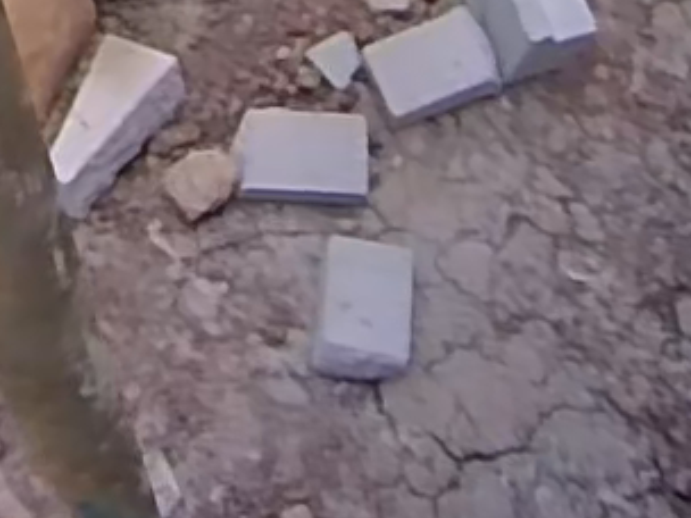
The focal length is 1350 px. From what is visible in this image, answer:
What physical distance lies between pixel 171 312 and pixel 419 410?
31.0 centimetres

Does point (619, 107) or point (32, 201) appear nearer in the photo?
point (32, 201)

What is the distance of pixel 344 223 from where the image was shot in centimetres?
166.1

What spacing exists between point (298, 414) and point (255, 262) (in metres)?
0.20

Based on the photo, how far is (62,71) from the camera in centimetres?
160.2

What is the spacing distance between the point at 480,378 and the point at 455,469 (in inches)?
4.39

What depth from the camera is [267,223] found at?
1.64 metres

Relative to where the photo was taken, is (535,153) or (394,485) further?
(535,153)

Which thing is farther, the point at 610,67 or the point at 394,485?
the point at 610,67

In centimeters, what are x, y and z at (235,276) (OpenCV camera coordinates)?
(-13.1, 2.0, 160.6)

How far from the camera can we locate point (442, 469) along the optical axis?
1564mm

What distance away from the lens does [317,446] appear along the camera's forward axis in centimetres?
154.4

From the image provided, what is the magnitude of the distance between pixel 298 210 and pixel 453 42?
303mm

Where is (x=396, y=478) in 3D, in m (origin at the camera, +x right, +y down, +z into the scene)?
(0.057, 0.248, 1.552)

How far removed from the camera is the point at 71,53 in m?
1.61

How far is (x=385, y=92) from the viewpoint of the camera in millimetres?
1695

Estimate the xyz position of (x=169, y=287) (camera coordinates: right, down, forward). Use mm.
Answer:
(-208, 34, 1592)

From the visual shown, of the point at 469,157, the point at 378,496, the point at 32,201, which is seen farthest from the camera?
the point at 469,157

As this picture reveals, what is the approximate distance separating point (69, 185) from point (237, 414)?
0.33 meters

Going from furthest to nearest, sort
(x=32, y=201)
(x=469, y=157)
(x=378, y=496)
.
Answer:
(x=469, y=157) → (x=378, y=496) → (x=32, y=201)

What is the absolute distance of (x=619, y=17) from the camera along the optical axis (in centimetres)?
185.5

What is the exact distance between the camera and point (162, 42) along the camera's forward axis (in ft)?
5.47

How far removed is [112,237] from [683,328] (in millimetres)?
705
